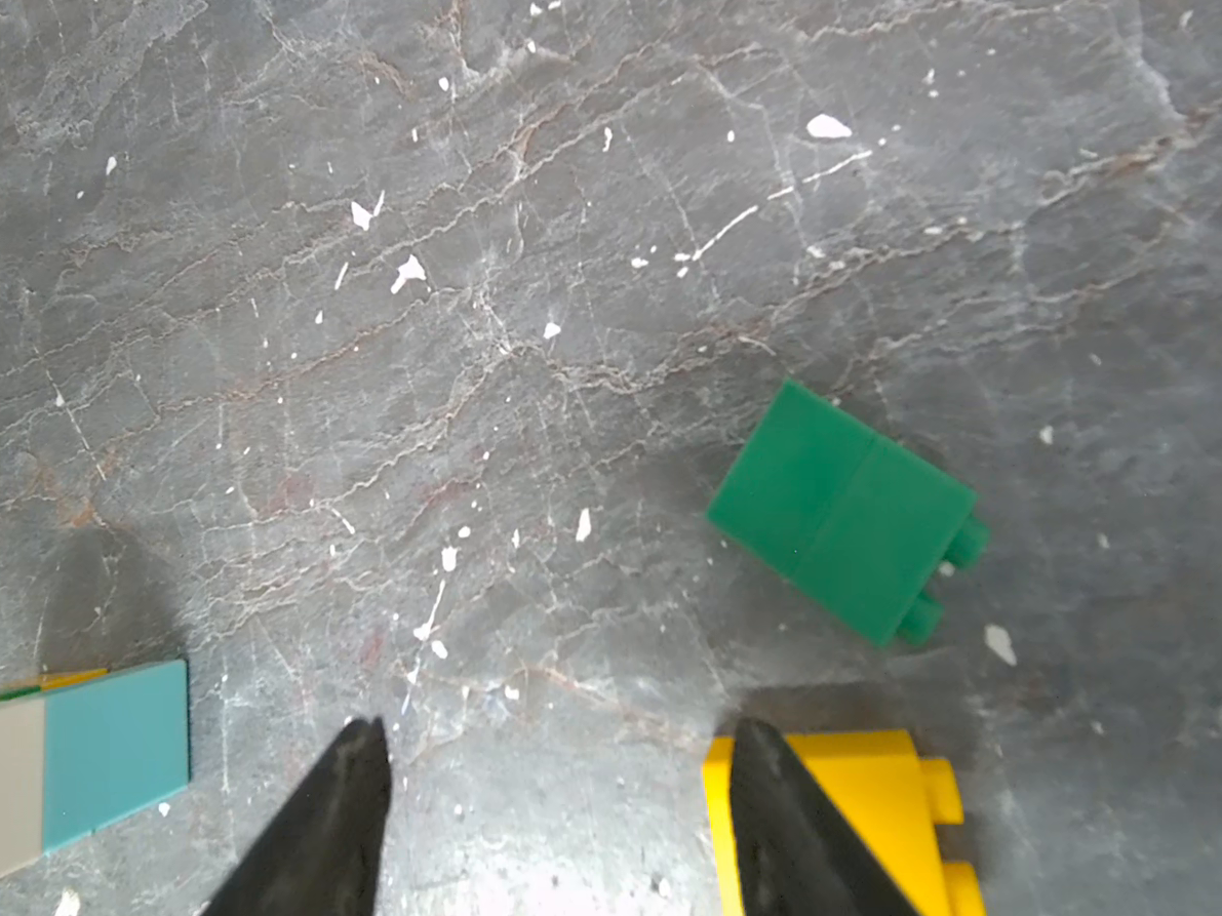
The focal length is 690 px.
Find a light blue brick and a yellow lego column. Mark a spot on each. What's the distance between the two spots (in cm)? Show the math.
Light blue brick: pixel (119, 722), depth ≈ 17.5 cm
Yellow lego column: pixel (893, 790), depth ≈ 12.1 cm
Gap across the image ≈ 17.1 cm
Depth gap = 17.5 − 12.1 = 5.4 cm
Distance = √(gap across the image² + depth gap²) = √(17.1² + 5.4²) = 17.9 cm
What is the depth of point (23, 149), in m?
0.259
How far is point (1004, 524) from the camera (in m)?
0.134
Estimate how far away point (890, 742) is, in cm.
12.7
